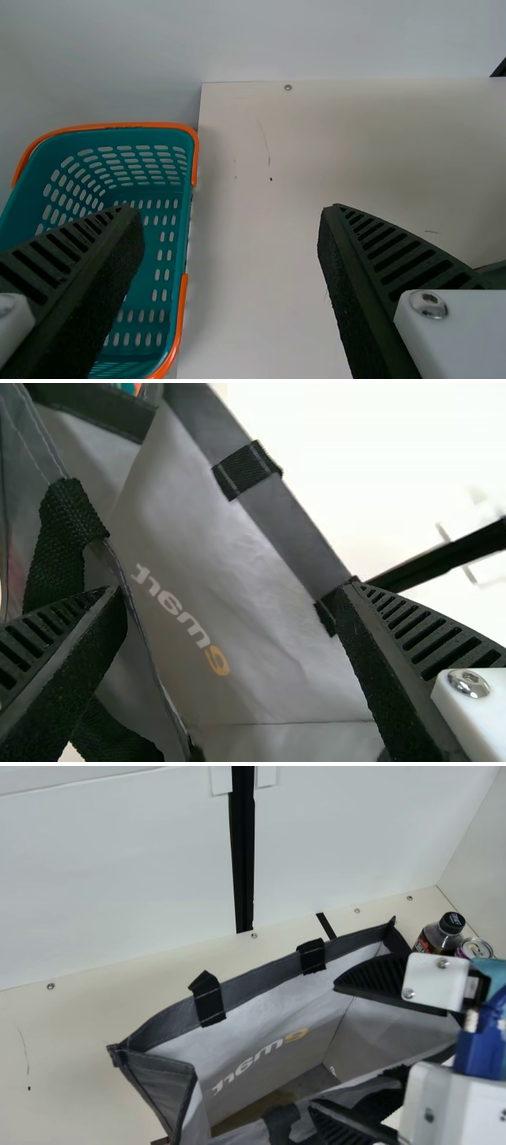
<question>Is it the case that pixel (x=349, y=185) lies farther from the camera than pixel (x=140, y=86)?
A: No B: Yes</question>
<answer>A</answer>
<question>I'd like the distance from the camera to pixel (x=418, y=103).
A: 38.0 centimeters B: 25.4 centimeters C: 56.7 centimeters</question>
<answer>C</answer>
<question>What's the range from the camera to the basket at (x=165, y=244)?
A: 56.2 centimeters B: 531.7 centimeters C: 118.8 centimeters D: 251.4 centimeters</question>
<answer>A</answer>
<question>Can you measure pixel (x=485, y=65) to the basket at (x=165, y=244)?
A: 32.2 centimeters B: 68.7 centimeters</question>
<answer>B</answer>
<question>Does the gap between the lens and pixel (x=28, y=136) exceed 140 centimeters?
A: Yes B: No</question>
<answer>B</answer>
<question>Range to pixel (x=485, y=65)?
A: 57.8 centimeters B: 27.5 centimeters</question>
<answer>A</answer>
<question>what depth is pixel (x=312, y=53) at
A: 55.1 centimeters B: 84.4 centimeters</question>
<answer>A</answer>
